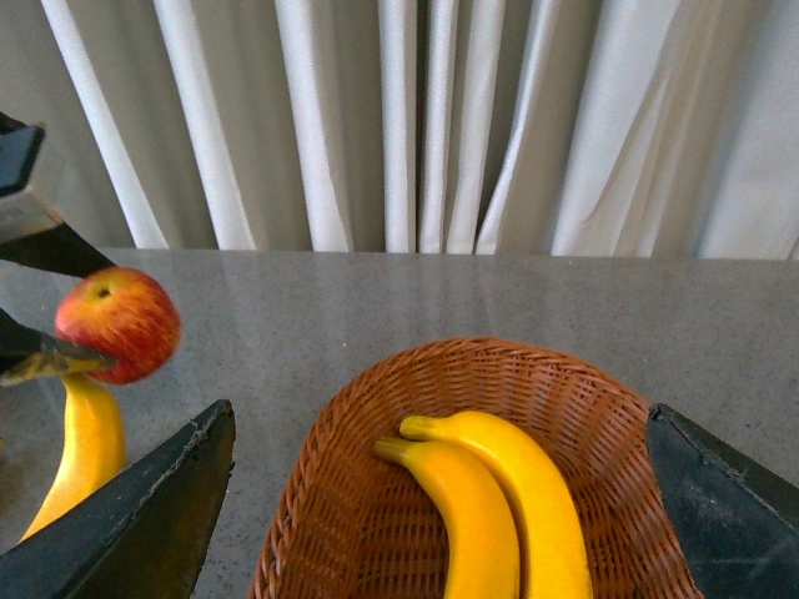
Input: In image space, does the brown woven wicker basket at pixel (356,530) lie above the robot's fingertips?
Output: No.
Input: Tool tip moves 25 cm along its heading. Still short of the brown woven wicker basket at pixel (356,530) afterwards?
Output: No.
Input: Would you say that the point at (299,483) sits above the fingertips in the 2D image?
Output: No.
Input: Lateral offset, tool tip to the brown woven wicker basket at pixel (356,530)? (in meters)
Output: 0.035 m to the left.
